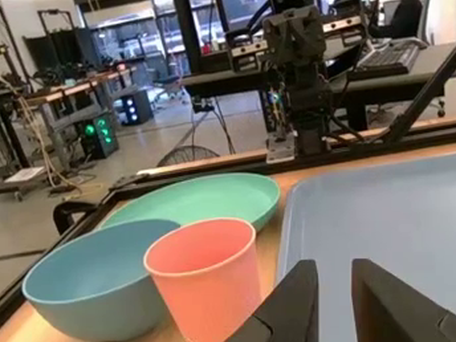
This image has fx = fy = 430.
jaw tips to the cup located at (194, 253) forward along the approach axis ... 21.3 cm
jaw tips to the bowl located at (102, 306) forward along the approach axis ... 19.5 cm
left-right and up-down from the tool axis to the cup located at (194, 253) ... 8.8 cm left / 10.5 cm down
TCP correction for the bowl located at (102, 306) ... 16.1 cm left / 14.3 cm down
